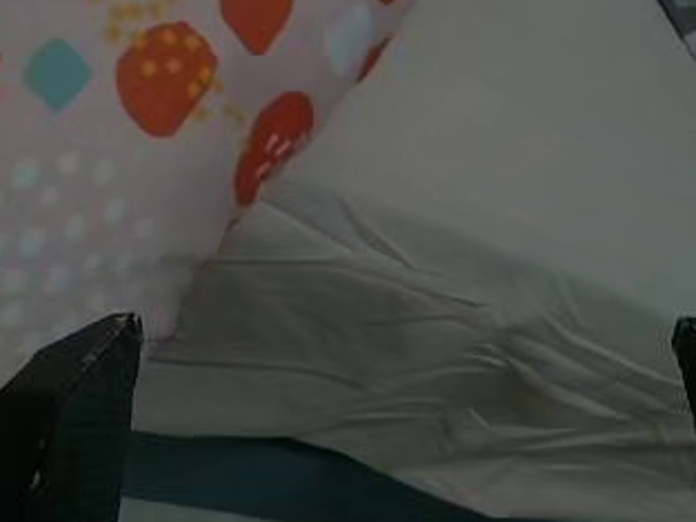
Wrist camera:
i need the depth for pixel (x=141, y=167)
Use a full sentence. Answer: The distance from the camera to pixel (x=141, y=167) is 278 mm.
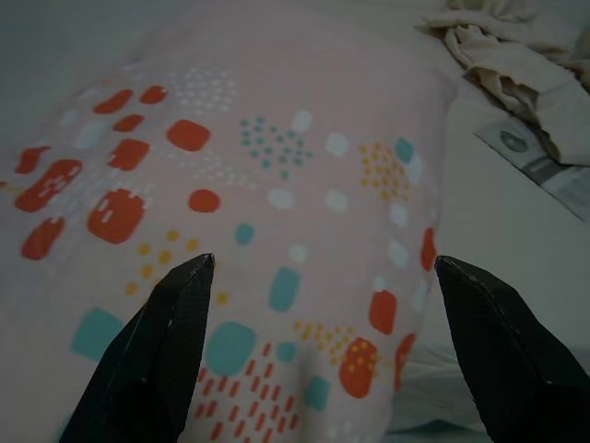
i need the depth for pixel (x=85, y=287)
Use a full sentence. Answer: The distance from the camera to pixel (x=85, y=287) is 218 mm.
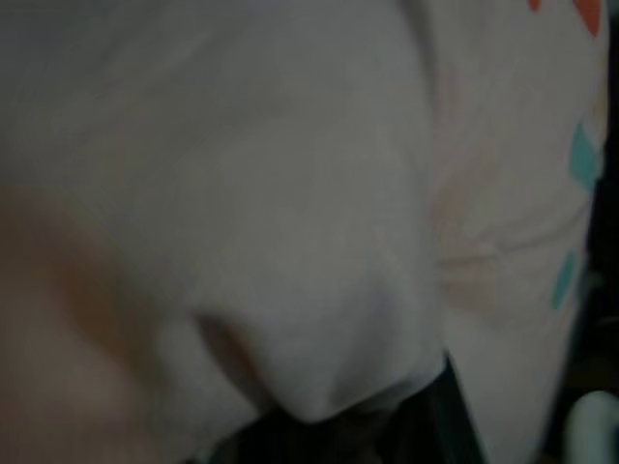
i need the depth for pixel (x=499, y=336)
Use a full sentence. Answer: The distance from the camera to pixel (x=499, y=336) is 100 mm.
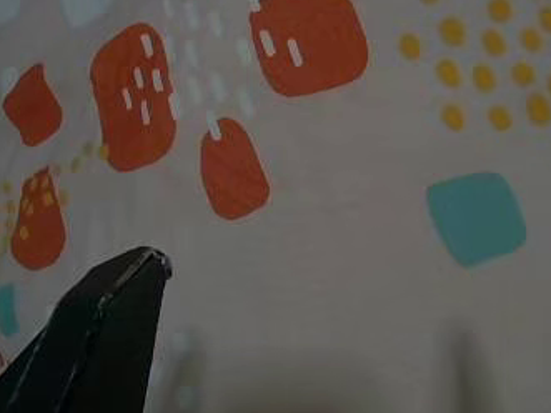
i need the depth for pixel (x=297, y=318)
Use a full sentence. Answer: The distance from the camera to pixel (x=297, y=318) is 199 mm.
